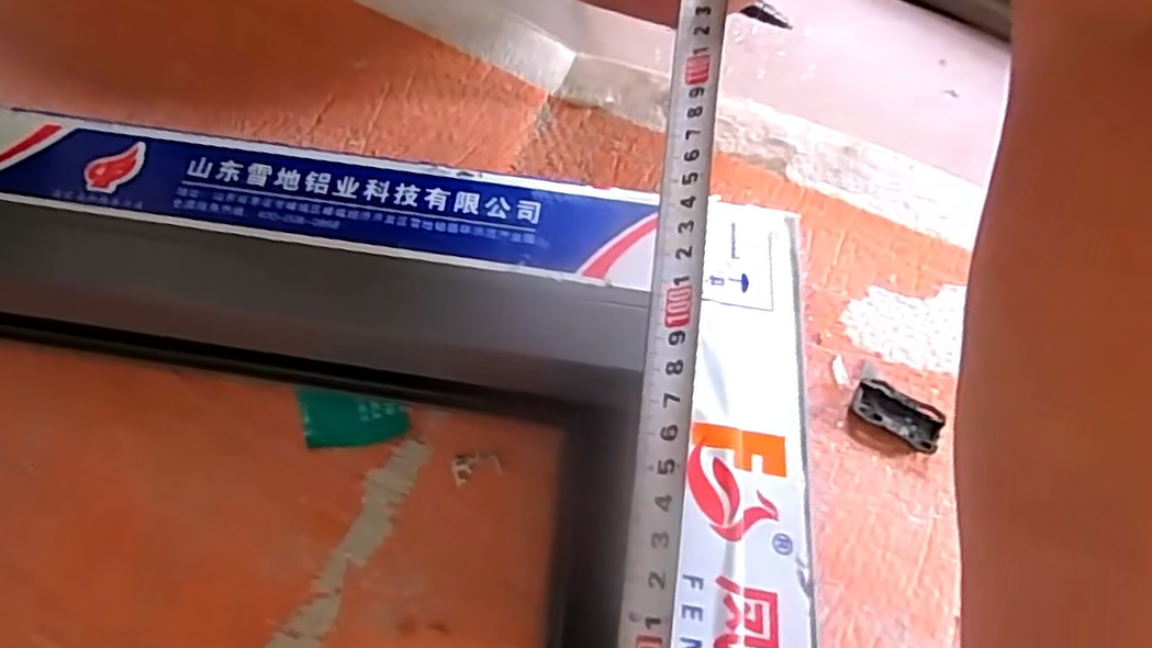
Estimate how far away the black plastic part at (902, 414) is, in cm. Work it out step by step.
Endpoints: (852, 392), (940, 439)
Real size ≈ 3.9 cm
Size in the image = sqrt((940 - 852)^2 + (439 - 392)^2) = 100 px
Focal length ≈ 730 px
Depth = focal length * real size / size in the image = 730 * 3.9 / 100 = 28.5 cm
